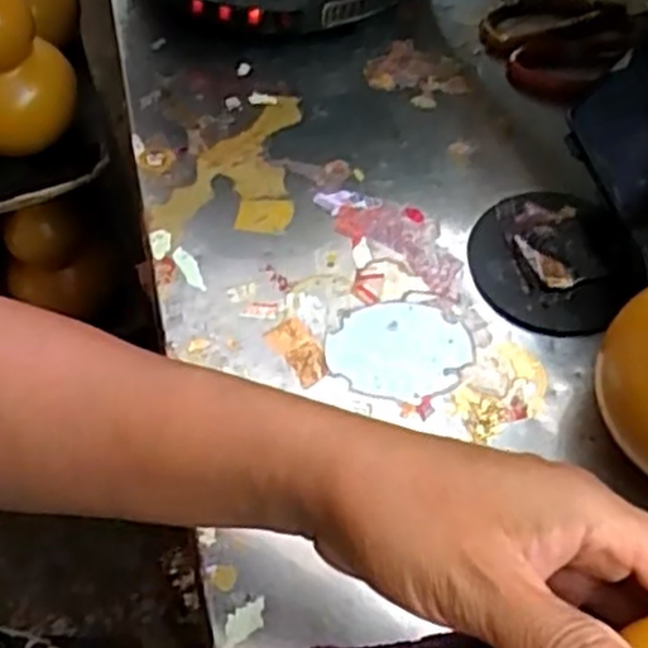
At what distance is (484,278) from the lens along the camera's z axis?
45.3 centimetres

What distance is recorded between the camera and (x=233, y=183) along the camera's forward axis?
1.601ft

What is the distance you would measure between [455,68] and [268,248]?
19.9 cm

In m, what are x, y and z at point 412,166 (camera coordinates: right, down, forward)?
(0.052, -0.095, 0.501)

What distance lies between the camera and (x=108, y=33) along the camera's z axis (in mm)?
1316

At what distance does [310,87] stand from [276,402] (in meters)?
0.321

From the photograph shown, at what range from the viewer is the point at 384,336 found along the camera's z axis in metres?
0.434

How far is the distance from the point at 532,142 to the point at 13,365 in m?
0.344

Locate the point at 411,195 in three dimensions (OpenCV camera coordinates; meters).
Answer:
(0.049, -0.075, 0.485)

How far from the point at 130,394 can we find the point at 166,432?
20mm

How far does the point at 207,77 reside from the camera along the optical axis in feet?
1.789

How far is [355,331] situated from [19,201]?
341 millimetres

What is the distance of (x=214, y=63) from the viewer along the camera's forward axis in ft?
1.821

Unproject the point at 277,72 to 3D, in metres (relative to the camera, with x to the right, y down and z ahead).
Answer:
(-0.031, -0.166, 0.550)

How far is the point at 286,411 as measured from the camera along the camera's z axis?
0.281 meters

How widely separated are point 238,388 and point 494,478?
3.54 inches

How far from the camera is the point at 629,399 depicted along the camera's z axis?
0.381m

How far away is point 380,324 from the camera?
1.434 feet
